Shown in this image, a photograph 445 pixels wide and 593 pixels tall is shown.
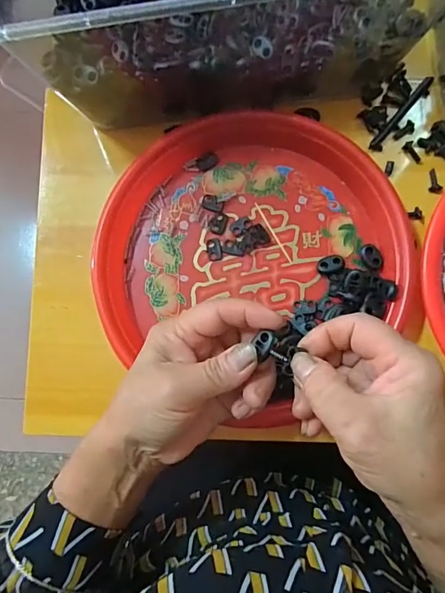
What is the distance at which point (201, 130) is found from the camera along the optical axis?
34.9 cm

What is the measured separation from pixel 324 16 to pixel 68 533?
0.402 metres

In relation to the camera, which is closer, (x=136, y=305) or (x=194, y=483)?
(x=136, y=305)

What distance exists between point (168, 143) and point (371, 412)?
25.1cm

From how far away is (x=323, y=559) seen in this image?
24.3 cm

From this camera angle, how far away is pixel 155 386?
0.245 meters

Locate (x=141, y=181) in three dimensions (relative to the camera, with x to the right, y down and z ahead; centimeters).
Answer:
(-6.5, -9.2, 34.5)

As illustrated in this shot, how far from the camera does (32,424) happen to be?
0.351 meters

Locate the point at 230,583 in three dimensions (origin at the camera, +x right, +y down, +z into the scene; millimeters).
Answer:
(4, 146, 220)

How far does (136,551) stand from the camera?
35.3 cm

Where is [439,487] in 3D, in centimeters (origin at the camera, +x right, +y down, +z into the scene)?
(10.4, 9.2, 20.7)

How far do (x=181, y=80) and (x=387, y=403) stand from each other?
0.942 feet

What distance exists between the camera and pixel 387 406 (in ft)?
0.701

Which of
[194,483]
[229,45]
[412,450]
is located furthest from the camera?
[194,483]

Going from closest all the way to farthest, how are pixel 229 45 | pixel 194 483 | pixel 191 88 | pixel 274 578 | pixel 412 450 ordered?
1. pixel 412 450
2. pixel 274 578
3. pixel 229 45
4. pixel 191 88
5. pixel 194 483

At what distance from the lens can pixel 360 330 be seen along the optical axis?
9.19 inches

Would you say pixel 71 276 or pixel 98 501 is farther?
pixel 71 276

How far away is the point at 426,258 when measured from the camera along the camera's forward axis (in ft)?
1.065

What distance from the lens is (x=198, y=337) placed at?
265mm

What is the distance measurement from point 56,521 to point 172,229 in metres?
0.223

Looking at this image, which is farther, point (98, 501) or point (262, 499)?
point (262, 499)

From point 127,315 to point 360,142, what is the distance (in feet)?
0.776

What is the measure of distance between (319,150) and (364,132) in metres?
0.044
